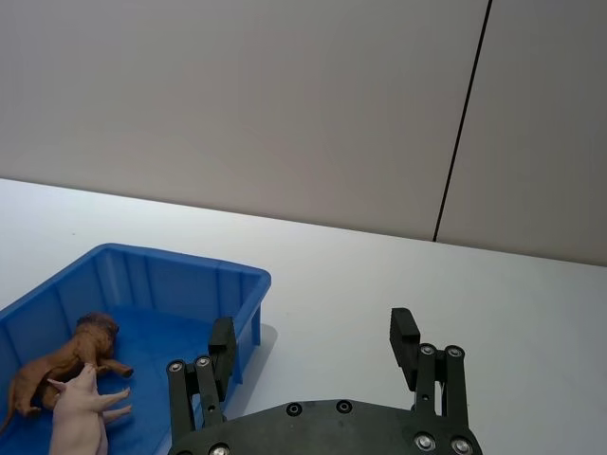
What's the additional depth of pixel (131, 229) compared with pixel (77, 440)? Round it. 30 centimeters behind.
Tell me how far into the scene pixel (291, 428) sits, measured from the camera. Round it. Looks like 10 centimeters.
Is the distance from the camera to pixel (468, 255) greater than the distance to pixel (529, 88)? Yes
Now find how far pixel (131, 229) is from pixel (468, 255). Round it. About 48 centimeters apart.
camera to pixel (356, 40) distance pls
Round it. Close to 46 centimeters.
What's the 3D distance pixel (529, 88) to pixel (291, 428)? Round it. approx 49 centimeters
